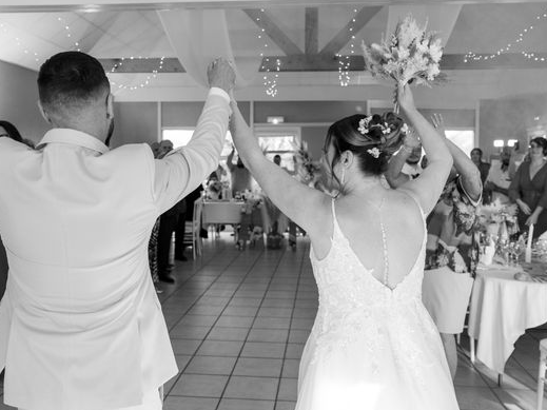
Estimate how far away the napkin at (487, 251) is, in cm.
391.0
